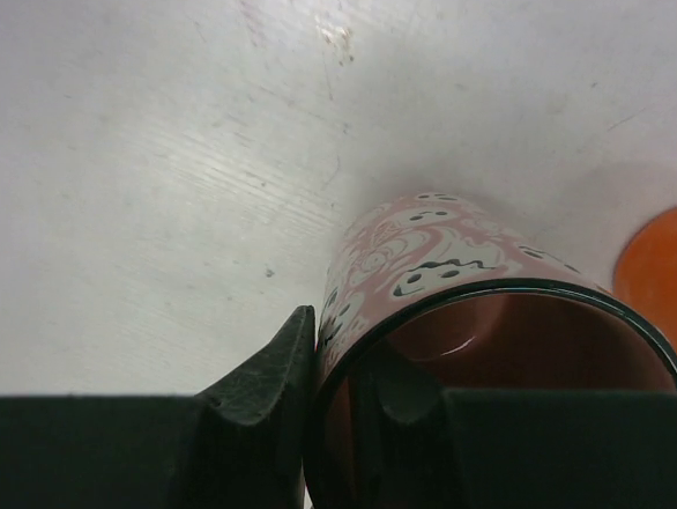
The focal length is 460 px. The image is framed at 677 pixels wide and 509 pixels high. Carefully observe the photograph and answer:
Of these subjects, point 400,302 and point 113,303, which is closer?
point 400,302

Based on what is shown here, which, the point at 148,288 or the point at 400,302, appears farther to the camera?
the point at 148,288

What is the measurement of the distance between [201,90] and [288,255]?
0.097 m

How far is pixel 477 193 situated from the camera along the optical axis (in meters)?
0.239

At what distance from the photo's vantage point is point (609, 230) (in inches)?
9.51

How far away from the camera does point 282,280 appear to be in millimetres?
267

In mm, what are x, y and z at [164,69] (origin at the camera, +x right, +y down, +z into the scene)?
(-87, -92, 226)

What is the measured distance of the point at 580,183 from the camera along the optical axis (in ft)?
0.764

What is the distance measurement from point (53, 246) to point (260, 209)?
0.130 meters

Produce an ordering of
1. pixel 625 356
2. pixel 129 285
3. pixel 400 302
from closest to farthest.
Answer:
pixel 400 302, pixel 625 356, pixel 129 285

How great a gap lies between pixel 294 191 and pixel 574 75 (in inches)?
5.85

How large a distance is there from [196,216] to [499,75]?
0.173 meters

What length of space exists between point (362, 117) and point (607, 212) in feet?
0.454

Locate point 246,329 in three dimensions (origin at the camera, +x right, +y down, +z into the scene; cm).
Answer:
(-5.7, 4.6, 28.3)

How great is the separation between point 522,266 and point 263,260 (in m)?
0.177

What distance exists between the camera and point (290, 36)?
216 mm

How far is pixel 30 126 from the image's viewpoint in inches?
9.53

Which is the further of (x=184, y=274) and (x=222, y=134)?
(x=184, y=274)

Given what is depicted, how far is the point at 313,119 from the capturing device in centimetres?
23.0

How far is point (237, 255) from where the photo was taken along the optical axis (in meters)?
0.263

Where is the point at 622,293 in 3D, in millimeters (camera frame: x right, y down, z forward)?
(153, 21, 242)

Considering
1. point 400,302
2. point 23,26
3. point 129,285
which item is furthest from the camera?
point 129,285

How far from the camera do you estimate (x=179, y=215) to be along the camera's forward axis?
0.839 ft
